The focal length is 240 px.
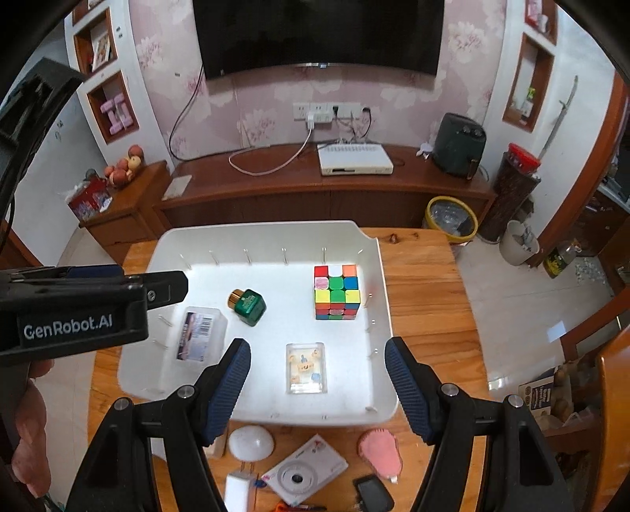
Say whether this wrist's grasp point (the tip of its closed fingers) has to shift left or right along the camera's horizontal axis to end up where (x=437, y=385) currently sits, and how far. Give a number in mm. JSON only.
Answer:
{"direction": "right", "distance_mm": 42}

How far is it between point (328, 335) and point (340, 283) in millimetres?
73

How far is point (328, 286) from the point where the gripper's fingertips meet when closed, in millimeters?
167

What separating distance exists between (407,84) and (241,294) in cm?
121.0

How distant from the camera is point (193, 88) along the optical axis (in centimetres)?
78.5

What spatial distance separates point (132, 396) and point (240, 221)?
3.200 feet

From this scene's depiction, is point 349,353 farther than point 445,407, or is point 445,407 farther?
point 349,353

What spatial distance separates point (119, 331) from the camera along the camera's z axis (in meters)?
0.058

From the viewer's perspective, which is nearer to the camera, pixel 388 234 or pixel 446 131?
pixel 388 234

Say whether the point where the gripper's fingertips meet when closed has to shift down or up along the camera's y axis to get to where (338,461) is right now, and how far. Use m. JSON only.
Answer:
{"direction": "down", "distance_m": 0.166}

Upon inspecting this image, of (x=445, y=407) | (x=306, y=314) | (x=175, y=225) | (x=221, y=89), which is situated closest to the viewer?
(x=445, y=407)

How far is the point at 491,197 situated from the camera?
0.955 meters

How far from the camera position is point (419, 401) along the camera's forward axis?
0.072m

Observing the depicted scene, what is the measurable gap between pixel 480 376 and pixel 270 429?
0.294 metres

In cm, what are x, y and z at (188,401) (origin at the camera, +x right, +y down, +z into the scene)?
(-4.3, 4.0, 6.4)

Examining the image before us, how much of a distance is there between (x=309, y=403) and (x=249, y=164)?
109.8 centimetres

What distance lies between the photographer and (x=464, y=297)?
1.119 feet

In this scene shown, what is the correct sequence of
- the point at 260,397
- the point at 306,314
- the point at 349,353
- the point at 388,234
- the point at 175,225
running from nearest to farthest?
the point at 260,397, the point at 349,353, the point at 306,314, the point at 388,234, the point at 175,225

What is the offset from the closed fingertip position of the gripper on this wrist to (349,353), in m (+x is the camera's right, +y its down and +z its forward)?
(0.038, 0.059, 0.171)

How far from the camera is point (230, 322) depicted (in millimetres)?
324

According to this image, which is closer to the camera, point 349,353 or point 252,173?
point 349,353

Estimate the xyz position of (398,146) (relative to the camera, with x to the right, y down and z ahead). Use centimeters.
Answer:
(43.3, -71.6, 113.1)

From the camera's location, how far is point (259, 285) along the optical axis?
356 millimetres

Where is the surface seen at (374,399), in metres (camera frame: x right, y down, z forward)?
(0.065, 0.142, 0.255)

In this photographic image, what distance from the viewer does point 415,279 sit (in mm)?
361

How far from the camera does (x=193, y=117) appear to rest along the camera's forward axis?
929 mm

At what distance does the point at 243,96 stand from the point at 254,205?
0.568m
